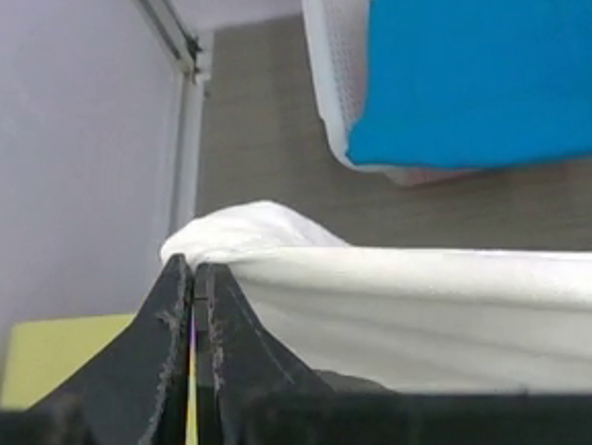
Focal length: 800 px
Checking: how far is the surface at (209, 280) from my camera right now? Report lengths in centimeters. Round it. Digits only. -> 13
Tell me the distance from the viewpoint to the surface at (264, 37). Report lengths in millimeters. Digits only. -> 857
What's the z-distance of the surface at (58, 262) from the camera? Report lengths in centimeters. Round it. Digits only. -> 62
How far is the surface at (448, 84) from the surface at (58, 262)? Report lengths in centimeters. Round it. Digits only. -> 34
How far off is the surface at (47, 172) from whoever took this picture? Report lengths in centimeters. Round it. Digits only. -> 61
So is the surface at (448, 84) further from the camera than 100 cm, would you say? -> No
